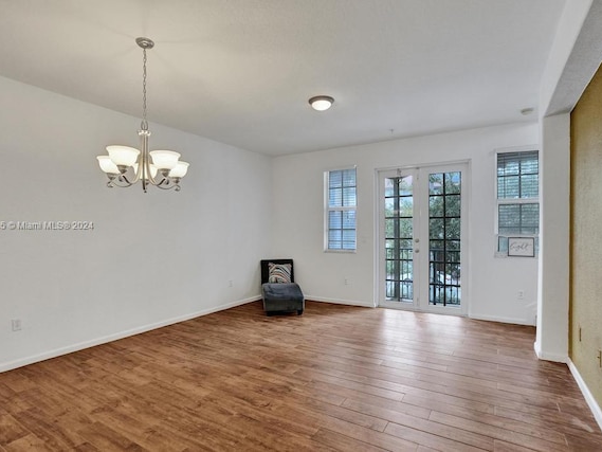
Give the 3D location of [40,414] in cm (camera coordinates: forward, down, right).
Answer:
(232, 134, -185)

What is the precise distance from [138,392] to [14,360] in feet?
4.74

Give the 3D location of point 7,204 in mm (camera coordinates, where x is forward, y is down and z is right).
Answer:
(3052, -198, -2738)

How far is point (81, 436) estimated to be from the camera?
2.07m

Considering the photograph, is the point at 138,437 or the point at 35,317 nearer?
the point at 138,437

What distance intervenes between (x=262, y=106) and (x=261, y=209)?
8.83ft

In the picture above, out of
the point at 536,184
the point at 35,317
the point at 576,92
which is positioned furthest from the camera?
the point at 536,184

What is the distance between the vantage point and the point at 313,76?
306cm

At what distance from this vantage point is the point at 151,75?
3.00 metres

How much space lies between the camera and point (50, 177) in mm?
3345

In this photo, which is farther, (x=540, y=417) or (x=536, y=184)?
(x=536, y=184)

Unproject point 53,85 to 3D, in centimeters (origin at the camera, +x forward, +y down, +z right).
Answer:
(318, -136, -240)

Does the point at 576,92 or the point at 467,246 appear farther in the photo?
the point at 467,246

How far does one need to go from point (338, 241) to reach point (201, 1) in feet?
14.6

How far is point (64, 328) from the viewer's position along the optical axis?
11.3 ft

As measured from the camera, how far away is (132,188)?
4.08 metres

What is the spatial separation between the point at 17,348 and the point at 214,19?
3.41 metres

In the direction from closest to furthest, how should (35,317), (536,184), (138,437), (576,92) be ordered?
(138,437) < (576,92) < (35,317) < (536,184)

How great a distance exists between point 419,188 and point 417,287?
1532 mm

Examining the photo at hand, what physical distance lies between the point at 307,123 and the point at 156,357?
130 inches

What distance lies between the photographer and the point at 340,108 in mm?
3877

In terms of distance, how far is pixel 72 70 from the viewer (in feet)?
9.44

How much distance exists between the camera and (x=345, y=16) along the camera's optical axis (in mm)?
2186
